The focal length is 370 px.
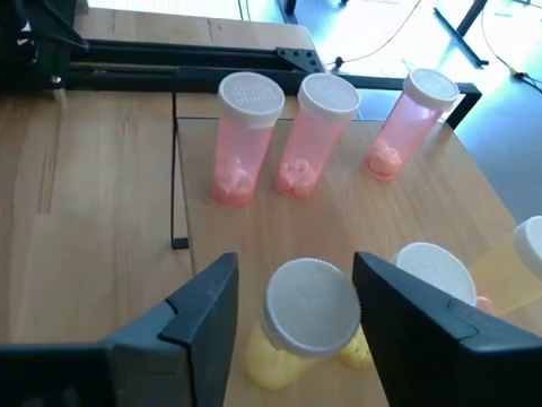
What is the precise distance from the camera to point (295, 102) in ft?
1.607

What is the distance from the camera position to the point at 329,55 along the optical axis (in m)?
2.208

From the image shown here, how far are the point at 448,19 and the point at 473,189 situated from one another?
3.209 meters

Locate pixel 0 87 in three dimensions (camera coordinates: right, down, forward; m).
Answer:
(-0.280, -0.120, 0.373)

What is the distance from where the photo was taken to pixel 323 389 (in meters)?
0.145

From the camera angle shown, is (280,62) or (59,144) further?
(280,62)

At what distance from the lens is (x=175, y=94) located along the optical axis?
17.48 inches

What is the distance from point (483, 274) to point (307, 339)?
0.108m

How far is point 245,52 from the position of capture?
0.506 metres

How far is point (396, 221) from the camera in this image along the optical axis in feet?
0.678

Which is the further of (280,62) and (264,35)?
(264,35)

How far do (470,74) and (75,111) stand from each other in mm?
2674

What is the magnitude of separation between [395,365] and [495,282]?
0.308 feet

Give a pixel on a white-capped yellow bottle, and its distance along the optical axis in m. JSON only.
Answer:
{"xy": [309, 311], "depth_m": 0.090}

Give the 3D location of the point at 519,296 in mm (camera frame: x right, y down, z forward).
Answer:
(98, 37, 144)

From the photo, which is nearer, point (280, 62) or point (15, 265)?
point (15, 265)

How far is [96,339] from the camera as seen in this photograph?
0.271m

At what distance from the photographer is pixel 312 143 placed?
169mm
